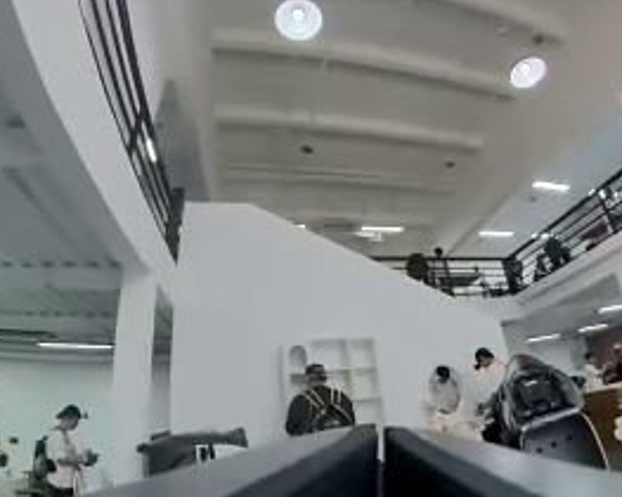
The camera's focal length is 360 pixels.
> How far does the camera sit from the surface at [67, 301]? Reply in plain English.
That's 458 cm.
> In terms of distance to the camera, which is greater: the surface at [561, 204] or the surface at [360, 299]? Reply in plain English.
The surface at [561, 204] is the farther one.
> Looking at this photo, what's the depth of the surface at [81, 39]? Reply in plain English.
It's 157 cm away.
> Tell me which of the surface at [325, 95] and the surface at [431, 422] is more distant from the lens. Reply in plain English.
Farther: the surface at [325, 95]
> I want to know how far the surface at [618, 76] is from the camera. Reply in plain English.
It's 423 cm away.
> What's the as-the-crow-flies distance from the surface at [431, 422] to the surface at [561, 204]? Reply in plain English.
796 cm
